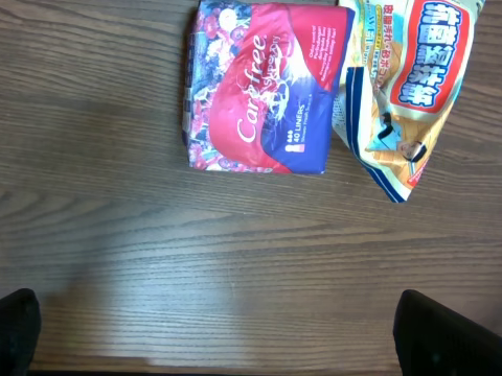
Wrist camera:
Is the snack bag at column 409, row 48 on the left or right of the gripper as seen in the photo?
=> Confirmed: right.
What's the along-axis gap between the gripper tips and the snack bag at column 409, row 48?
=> That'd be 22.3cm.
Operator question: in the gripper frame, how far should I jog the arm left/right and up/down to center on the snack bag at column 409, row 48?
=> You'd move 15.9cm to the right and 5.5cm up.
